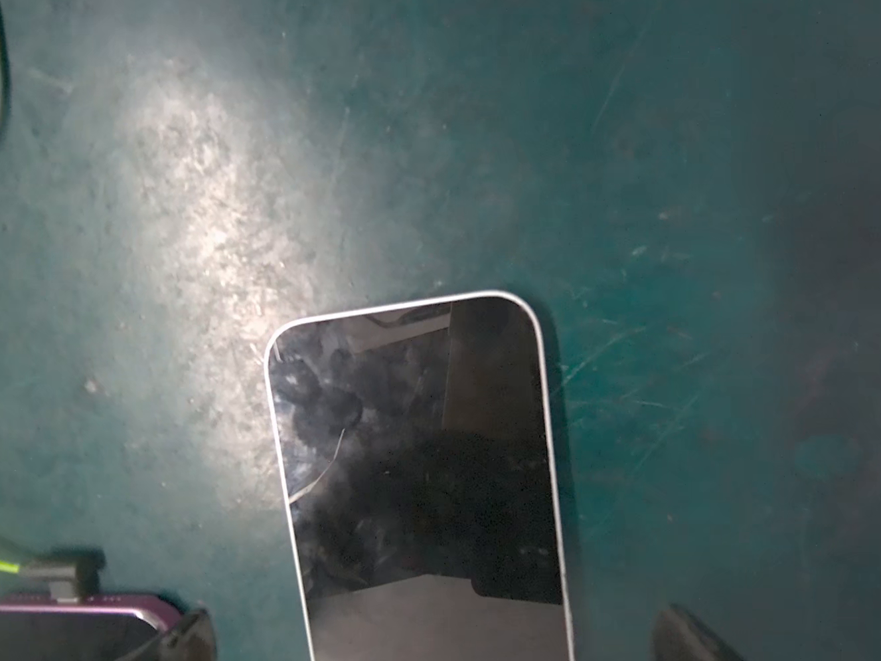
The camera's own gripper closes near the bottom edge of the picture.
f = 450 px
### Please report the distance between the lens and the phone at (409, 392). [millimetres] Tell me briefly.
Around 125 millimetres.

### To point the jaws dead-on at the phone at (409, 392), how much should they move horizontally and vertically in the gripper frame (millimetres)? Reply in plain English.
5 millimetres to the left and 30 millimetres up, then it's aligned.

